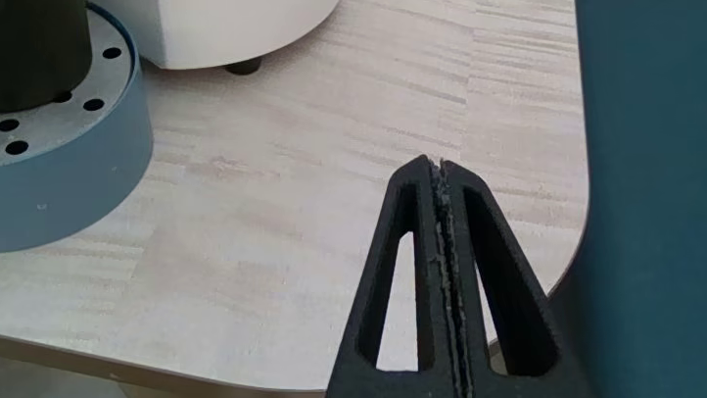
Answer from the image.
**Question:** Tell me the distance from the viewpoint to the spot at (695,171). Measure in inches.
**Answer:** 28.8 inches

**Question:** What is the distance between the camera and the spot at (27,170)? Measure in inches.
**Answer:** 9.4 inches

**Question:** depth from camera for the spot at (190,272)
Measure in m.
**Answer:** 0.263 metres

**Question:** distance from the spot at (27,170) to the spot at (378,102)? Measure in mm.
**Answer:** 174 millimetres

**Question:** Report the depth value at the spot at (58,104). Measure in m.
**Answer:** 0.258 metres

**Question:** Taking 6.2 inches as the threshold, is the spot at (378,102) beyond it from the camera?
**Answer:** yes

